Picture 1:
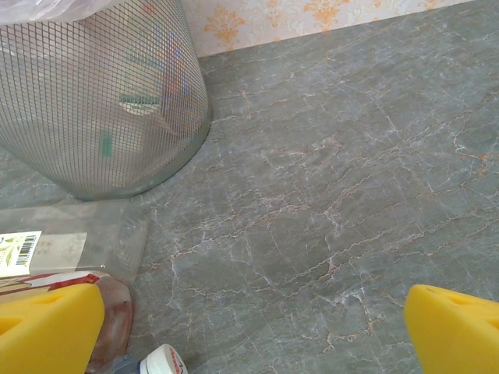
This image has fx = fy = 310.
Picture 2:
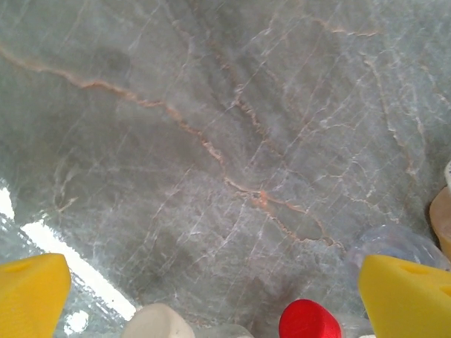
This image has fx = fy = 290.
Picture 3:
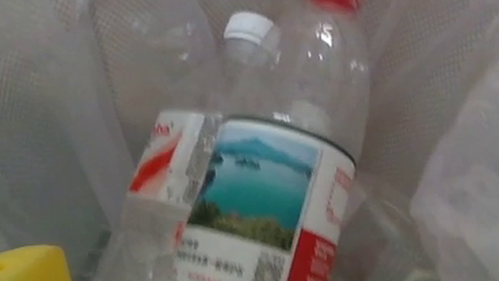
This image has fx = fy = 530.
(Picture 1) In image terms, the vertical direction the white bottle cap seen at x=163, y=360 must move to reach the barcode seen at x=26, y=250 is up.
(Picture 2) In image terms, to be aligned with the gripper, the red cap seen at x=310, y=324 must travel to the left.
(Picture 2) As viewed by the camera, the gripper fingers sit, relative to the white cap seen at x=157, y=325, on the right.
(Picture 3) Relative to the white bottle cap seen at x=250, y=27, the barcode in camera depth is closer.
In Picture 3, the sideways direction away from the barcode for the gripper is right.
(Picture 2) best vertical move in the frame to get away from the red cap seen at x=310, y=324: up
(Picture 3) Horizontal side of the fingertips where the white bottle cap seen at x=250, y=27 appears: left
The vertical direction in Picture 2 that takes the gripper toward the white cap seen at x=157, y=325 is down.
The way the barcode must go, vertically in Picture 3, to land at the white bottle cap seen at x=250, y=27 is up.
